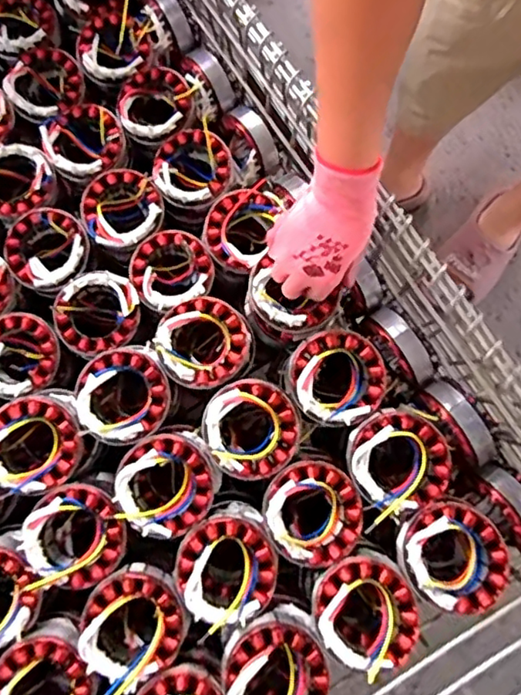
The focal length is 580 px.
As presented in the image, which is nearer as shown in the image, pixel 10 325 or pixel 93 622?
pixel 93 622

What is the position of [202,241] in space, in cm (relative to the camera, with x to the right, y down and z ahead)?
(-6.2, -11.4, 60.2)

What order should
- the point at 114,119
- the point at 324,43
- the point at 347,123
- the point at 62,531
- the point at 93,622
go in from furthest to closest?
the point at 114,119 → the point at 62,531 → the point at 93,622 → the point at 347,123 → the point at 324,43

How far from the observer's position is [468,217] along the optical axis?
0.99 meters

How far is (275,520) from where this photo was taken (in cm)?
52.6

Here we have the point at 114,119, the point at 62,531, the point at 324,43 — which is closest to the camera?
the point at 324,43

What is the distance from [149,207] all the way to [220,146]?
10.3cm

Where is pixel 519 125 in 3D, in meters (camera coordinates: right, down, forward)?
(0.470, -0.407, 1.045)

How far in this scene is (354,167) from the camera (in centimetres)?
44.5

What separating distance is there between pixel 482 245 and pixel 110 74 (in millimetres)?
617

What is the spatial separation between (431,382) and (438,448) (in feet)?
0.27

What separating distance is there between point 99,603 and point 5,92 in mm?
527

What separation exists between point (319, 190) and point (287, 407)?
0.20m

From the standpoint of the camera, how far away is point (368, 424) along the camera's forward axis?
543 mm

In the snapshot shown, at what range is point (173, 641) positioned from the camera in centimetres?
52.6

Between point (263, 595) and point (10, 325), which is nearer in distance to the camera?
point (263, 595)

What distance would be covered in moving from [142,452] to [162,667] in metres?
0.17

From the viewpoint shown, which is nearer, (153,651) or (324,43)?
(324,43)

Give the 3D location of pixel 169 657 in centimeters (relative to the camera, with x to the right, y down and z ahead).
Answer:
(-7.9, 25.7, 52.6)

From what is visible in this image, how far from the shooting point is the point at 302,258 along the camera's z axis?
1.626 feet

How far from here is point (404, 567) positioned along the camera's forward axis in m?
0.53

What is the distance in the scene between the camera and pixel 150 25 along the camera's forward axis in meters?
0.63

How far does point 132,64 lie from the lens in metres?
0.63
